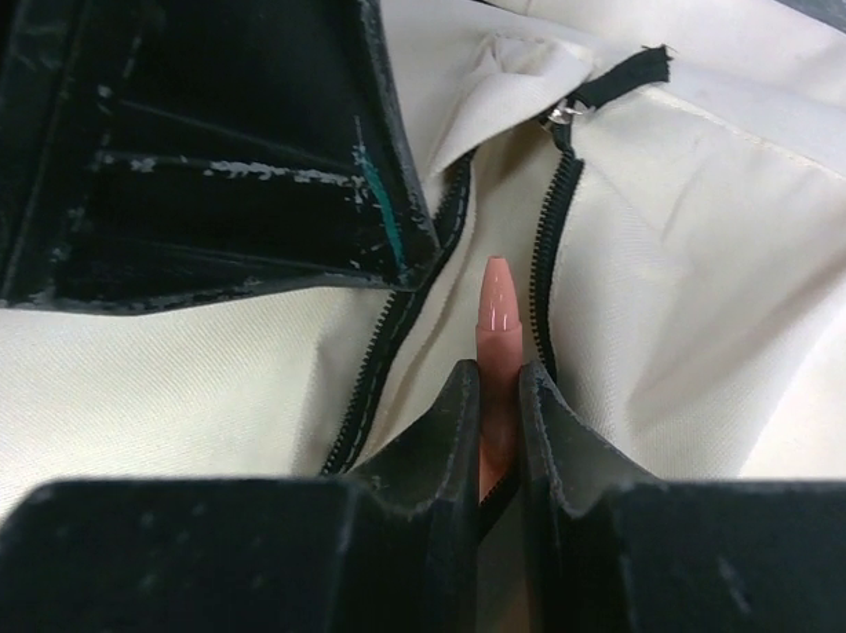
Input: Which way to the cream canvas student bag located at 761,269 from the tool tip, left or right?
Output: Right
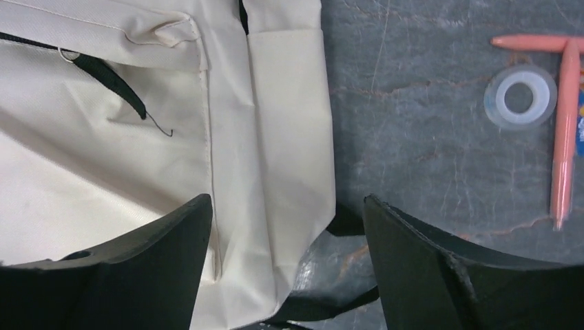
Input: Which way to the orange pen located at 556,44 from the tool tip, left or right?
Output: Right
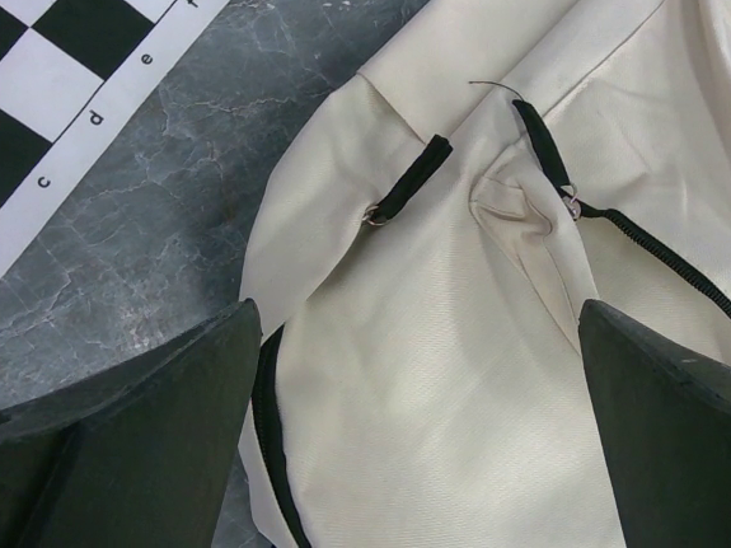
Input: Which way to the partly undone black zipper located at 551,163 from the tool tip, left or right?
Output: Right
